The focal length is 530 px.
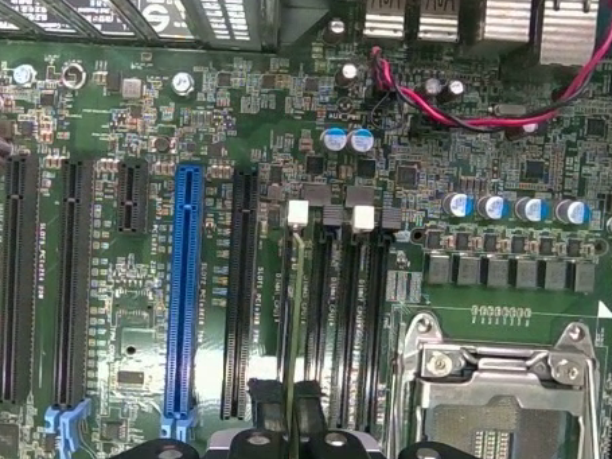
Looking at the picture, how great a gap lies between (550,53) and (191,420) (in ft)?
0.569

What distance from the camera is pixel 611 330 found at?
208 millimetres

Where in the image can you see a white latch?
(297, 214)

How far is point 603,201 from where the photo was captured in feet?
0.666

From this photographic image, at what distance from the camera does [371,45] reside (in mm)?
187

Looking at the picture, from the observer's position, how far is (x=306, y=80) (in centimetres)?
19.2

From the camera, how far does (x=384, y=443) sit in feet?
0.669

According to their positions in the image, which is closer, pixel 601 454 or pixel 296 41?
pixel 296 41

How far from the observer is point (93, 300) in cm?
19.4

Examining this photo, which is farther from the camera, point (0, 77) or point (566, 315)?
point (566, 315)

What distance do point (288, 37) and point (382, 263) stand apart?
8.9cm

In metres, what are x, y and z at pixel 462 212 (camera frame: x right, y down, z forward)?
(0.055, -0.006, 0.193)

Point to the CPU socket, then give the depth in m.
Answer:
[503,397], 0.203 m

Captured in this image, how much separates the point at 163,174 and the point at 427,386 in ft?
0.403

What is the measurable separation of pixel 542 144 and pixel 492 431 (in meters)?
0.107

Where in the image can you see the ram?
(295, 316)

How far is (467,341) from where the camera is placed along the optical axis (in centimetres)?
20.4

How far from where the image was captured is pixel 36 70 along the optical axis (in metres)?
0.185

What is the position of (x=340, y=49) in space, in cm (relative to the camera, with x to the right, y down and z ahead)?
(1.3, -6.6, 19.1)
